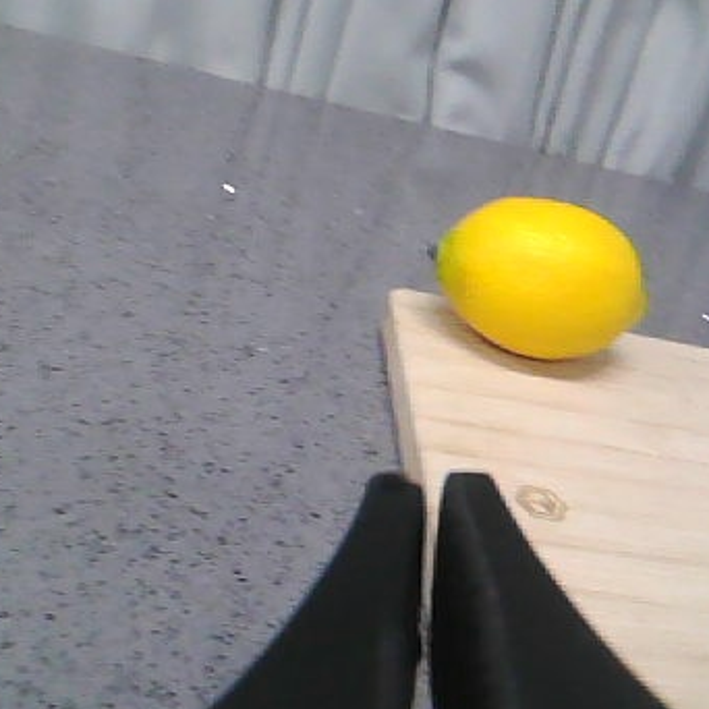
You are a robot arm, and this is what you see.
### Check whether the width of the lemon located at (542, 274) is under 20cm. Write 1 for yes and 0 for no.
1

